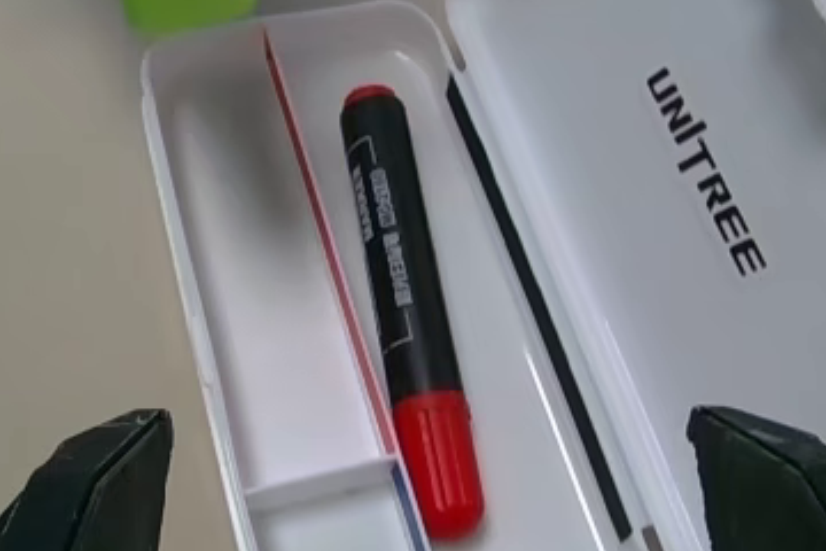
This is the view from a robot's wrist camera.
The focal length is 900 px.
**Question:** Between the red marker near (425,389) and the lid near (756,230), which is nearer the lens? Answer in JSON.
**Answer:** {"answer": "lid"}

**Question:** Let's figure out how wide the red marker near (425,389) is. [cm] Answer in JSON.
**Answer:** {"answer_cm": 1.6}

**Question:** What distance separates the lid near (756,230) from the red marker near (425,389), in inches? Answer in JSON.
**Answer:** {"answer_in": 3.1}

